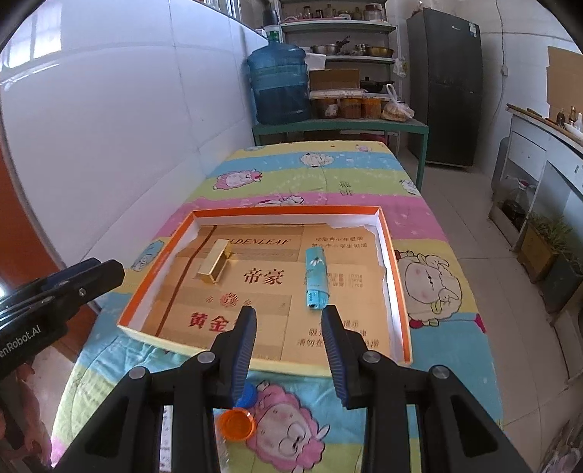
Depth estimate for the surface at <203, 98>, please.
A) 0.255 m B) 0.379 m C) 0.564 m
C) 0.564 m
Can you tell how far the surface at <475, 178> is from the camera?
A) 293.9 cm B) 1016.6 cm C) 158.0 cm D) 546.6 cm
C) 158.0 cm
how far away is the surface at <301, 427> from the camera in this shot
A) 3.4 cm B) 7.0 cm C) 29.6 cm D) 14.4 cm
D) 14.4 cm
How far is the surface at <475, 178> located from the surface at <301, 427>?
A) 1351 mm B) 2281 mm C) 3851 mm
B) 2281 mm
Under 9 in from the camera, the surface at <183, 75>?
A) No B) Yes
A) No
